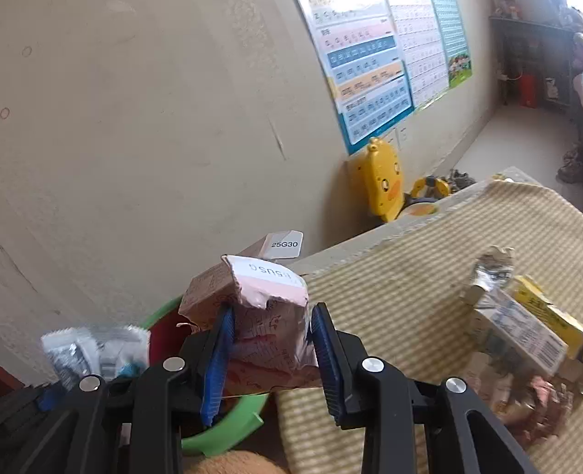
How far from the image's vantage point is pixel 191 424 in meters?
0.059

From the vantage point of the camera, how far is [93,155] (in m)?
0.375

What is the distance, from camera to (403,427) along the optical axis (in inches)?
2.01

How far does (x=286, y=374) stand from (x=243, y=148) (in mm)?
511

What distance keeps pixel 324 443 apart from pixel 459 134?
57.85 inches

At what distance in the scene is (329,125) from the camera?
66.9cm

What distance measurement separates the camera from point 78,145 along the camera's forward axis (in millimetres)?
352

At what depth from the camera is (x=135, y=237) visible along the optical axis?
0.475 metres

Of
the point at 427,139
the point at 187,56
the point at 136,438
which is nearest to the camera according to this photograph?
the point at 136,438

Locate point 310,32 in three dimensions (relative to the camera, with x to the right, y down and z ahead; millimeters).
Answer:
(52, -477, 535)

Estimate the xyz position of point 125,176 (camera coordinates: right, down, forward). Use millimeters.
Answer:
(-288, -107, 425)

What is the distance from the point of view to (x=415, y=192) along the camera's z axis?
0.870 meters

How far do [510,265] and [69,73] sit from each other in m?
0.679

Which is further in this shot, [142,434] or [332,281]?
[332,281]

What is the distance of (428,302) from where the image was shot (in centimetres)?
30.0

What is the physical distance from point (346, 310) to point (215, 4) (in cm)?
57.5

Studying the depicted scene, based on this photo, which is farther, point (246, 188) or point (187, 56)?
point (246, 188)

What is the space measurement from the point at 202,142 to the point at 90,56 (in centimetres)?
27.3

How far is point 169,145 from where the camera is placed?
0.457m

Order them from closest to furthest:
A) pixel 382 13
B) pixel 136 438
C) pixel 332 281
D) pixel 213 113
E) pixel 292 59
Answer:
pixel 136 438 → pixel 332 281 → pixel 213 113 → pixel 292 59 → pixel 382 13

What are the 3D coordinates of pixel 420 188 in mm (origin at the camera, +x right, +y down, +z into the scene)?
(425, -160, 857)

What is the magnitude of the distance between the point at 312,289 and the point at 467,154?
138.2cm
